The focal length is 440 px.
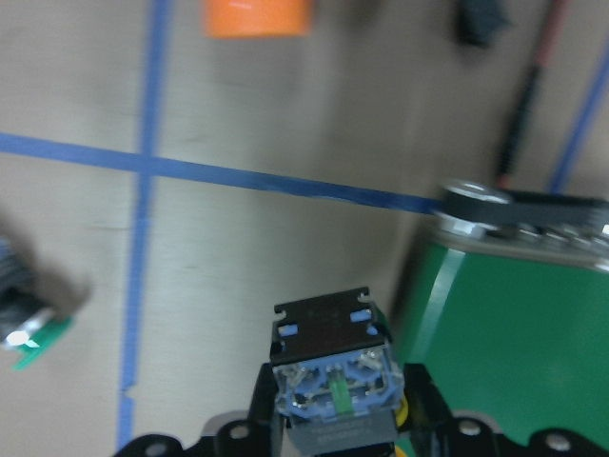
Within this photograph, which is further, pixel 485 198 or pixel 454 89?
pixel 454 89

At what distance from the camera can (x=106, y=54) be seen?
0.741 feet

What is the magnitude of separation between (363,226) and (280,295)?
0.230 feet

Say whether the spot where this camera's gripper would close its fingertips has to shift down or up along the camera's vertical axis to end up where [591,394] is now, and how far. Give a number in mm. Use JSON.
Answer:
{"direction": "down", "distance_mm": 37}

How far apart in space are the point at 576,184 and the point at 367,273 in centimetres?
14.5

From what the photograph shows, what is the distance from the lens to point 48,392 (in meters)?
0.293

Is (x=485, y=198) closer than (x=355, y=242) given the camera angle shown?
Yes

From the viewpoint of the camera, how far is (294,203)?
0.861 feet

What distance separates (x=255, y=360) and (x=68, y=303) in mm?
124

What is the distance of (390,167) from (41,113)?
0.634 ft

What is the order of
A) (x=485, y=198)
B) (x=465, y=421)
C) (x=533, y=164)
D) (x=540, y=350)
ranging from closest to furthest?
(x=465, y=421), (x=485, y=198), (x=540, y=350), (x=533, y=164)

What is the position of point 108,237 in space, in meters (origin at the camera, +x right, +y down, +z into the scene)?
(-0.118, 0.006, 0.260)

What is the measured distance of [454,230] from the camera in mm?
209

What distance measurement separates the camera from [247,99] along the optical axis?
0.791 ft

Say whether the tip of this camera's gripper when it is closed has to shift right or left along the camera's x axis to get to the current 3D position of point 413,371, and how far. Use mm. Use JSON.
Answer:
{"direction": "right", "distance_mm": 23}

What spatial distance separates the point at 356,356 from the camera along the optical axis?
0.127 m

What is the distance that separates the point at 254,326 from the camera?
0.956 feet

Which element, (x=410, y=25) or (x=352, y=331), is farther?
(x=410, y=25)

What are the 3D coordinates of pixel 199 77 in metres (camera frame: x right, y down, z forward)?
(-0.058, -0.080, 0.235)

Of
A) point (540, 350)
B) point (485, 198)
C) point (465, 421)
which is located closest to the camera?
point (465, 421)

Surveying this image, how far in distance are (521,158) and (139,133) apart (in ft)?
0.739

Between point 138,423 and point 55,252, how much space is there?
136mm

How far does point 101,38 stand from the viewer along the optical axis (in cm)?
22.3

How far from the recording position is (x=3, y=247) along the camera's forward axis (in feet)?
0.829

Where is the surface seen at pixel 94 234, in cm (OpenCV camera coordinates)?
(-12.6, 0.4, 25.8)

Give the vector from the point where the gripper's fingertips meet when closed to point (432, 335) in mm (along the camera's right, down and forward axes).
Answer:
(51, -4, 63)

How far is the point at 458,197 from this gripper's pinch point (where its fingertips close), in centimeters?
10.4
